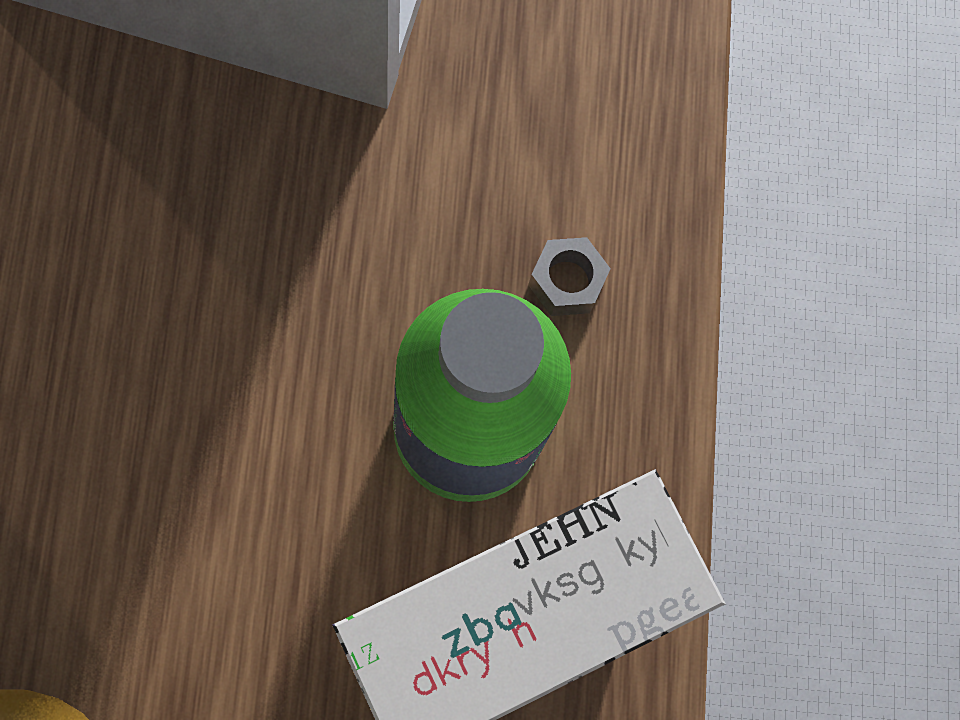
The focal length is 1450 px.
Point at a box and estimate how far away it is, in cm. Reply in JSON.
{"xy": [532, 611], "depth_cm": 35.1}
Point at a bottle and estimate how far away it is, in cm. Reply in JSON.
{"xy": [478, 393], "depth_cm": 41.6}
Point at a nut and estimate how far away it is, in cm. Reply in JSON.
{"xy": [575, 255], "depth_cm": 54.2}
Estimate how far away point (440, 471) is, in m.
0.480
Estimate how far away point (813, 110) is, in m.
1.510
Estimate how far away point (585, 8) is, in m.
0.578
